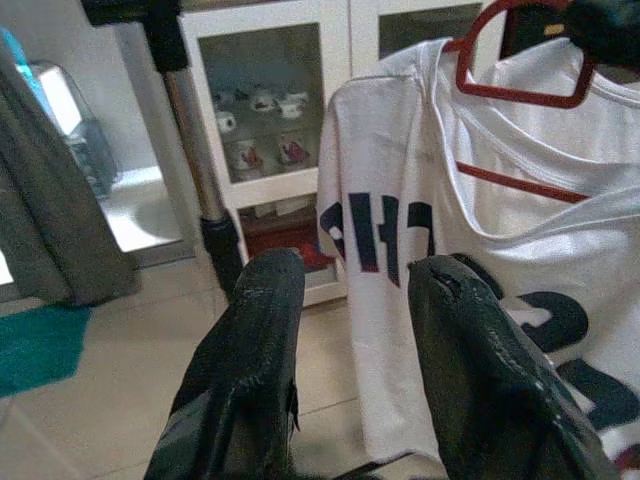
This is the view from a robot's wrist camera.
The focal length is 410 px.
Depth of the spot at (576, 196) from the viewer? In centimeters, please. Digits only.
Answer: 30.0
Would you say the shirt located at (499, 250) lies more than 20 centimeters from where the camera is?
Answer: yes
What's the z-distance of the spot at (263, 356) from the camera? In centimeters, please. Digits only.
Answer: 6.3
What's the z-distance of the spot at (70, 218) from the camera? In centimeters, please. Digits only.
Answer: 102.7
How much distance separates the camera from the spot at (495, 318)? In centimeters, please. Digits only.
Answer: 6.9
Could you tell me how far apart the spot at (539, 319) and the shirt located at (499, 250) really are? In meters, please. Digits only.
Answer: 0.062
